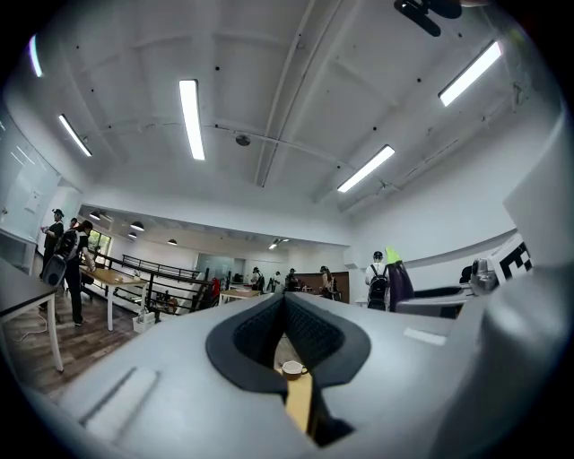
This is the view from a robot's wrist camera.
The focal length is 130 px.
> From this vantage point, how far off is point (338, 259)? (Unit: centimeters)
474cm.
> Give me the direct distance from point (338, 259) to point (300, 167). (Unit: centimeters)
353cm.
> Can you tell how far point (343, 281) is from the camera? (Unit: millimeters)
4288mm.
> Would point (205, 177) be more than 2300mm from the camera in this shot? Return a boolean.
True
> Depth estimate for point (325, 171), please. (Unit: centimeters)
301cm.
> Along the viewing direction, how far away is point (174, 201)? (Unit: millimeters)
2667mm.
